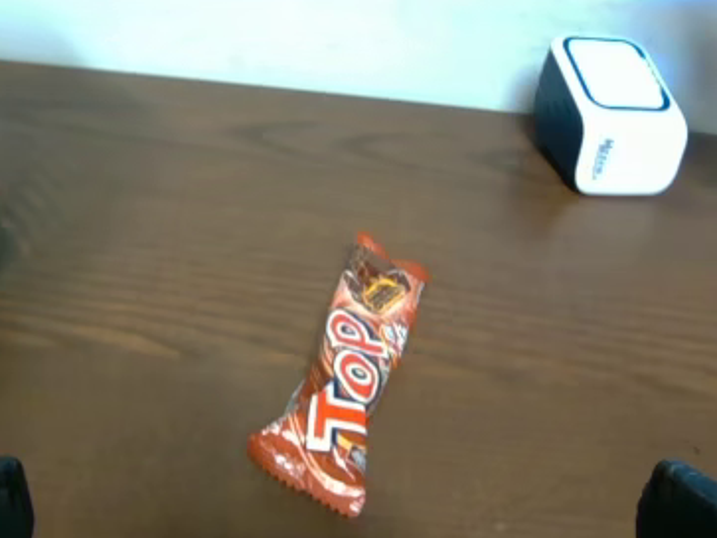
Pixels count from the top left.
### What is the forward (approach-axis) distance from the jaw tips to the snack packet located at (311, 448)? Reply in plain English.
The snack packet located at (311, 448) is 137 mm ahead.

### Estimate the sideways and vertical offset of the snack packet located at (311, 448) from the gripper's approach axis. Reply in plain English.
The in-plane displacement from the gripper axis to the snack packet located at (311, 448) amounts to 8 mm left and 113 mm down.

